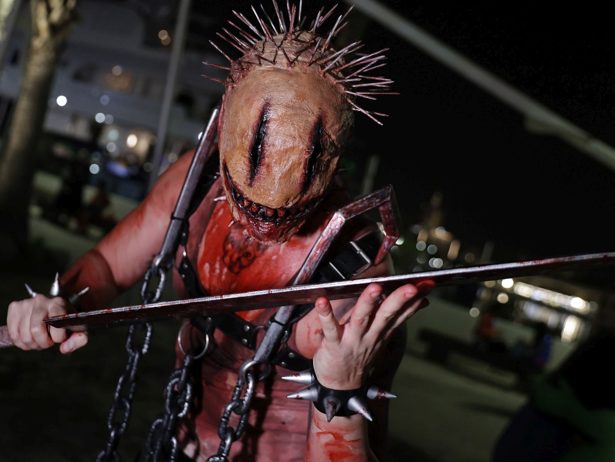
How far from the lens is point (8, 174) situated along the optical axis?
757 centimetres

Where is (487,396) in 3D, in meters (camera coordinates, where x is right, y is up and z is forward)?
(2.76, -2.56, 9.08)

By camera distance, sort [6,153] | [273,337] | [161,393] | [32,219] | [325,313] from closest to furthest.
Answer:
[325,313] → [273,337] → [161,393] → [6,153] → [32,219]

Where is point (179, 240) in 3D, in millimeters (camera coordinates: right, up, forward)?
(-375, -29, 1655)

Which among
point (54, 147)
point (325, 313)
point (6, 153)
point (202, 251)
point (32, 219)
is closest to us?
point (325, 313)

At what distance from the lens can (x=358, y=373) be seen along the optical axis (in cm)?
122

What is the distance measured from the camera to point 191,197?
1.67 metres

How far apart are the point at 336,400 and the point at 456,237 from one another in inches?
575

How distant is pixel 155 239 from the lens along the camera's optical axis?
5.99 feet

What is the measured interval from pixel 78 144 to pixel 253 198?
18984mm

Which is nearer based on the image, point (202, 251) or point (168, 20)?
point (202, 251)

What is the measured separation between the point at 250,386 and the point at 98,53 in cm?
3223

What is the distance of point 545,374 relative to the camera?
3.48 m

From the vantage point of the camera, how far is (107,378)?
184 inches

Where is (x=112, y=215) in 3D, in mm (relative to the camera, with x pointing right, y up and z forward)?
(-4407, 347, 12631)

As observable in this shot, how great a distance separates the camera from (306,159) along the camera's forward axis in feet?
4.22

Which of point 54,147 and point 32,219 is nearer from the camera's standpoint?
point 32,219

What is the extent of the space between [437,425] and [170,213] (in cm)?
552

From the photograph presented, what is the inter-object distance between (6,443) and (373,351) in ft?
9.27

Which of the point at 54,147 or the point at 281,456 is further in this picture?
the point at 54,147

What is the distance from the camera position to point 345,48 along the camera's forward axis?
139 centimetres

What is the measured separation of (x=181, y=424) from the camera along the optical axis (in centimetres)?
171

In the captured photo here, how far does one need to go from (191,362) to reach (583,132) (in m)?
2.37
